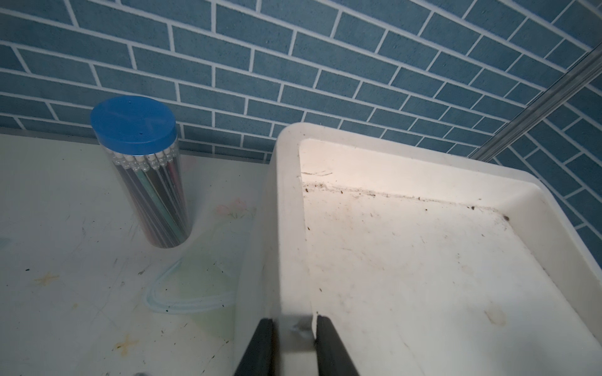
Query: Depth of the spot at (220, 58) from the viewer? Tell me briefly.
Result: The spot at (220, 58) sits about 35.0 centimetres away.
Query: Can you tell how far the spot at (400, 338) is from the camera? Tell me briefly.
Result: 12.3 centimetres, roughly.
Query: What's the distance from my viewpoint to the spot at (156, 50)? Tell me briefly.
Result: That's 33.0 centimetres.
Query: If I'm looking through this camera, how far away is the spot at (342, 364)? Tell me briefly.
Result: 6.4 centimetres from the camera.
